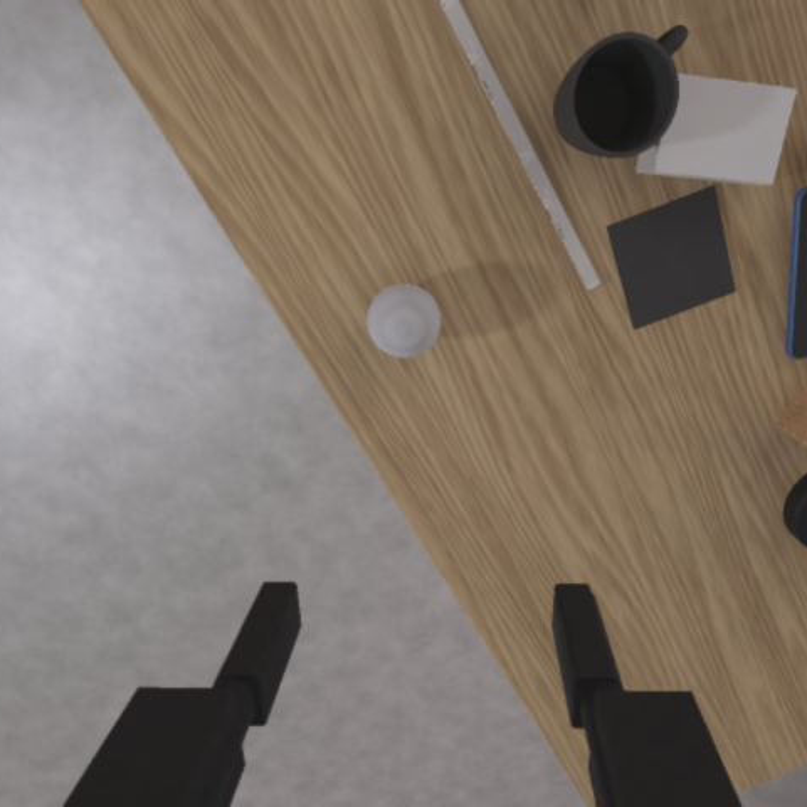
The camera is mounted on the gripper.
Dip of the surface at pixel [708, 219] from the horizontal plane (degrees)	0 deg
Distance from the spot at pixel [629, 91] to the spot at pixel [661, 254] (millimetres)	125 mm
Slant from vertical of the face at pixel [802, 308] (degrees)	89 deg
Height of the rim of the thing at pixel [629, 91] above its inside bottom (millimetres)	68 mm
